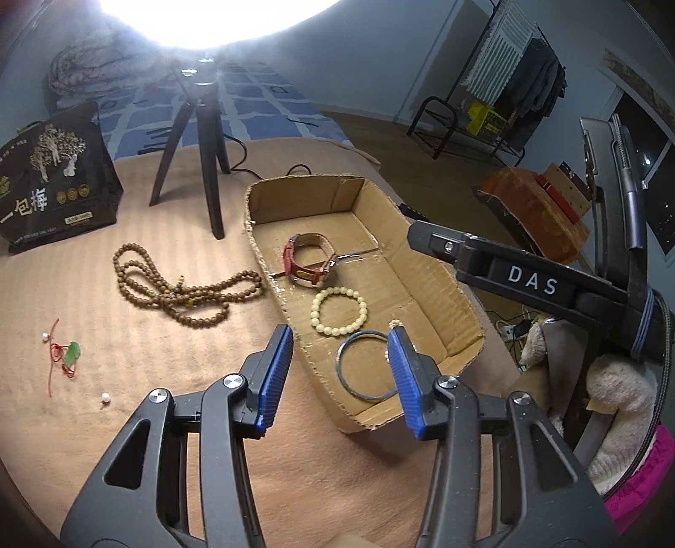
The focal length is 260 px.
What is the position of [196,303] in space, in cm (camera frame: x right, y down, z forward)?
(-13.9, 3.6, 22.6)

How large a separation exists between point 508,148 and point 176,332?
121.47 inches

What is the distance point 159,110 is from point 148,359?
0.632 meters

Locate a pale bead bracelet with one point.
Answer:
[338,311]

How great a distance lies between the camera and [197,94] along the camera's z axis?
0.633 feet

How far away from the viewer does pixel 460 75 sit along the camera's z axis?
3.974 feet

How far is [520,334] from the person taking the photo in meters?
0.740

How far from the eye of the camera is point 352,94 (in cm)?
153.6

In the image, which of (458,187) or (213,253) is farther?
(458,187)

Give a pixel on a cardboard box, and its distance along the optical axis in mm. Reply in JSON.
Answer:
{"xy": [427, 270], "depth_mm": 291}

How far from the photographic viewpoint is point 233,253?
28.0 centimetres

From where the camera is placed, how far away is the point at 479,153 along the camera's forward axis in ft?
7.268

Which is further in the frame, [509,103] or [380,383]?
[509,103]

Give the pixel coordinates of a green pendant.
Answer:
(73, 353)

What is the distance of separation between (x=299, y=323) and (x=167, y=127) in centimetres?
52.1

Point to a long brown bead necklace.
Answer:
(180, 287)

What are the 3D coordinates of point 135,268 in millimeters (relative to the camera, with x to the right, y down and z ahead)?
(-223, 2, 222)

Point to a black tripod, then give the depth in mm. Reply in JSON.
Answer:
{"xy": [203, 139], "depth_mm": 224}

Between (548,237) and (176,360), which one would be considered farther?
(548,237)

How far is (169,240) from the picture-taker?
0.258 metres

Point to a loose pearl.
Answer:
(105, 397)

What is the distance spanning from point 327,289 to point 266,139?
0.342 metres

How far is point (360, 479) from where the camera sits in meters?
0.172
